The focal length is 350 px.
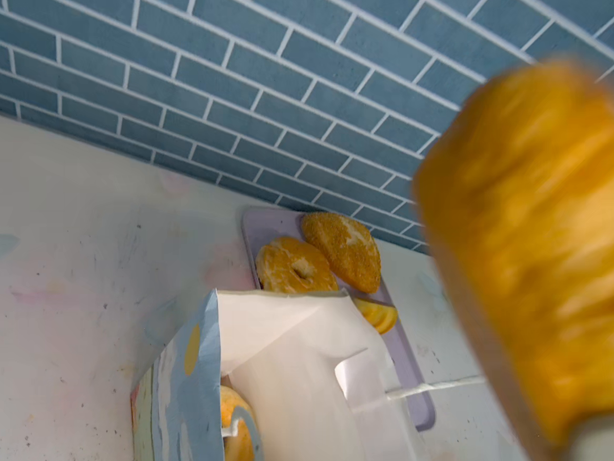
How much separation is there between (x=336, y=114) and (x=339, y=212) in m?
0.203

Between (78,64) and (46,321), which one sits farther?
(78,64)

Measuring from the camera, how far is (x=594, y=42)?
1.882 ft

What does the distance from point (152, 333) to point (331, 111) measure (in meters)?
0.399

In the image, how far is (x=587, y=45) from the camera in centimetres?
57.4

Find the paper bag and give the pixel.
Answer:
(180, 405)

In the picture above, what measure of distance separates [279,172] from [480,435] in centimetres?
53.8

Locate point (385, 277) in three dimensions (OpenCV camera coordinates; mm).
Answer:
(144, 93, 754)

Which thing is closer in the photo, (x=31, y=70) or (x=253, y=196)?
(x=31, y=70)

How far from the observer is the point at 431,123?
62.7 centimetres

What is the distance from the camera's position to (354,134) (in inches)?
24.29

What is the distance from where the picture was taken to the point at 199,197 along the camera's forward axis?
0.594 metres

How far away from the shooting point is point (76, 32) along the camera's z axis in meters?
0.436

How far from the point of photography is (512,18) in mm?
532

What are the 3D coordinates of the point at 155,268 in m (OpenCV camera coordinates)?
(-0.217, 0.051, 0.472)

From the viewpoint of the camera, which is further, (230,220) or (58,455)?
(230,220)

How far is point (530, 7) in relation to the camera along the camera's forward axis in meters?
0.527

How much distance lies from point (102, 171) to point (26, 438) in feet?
1.199
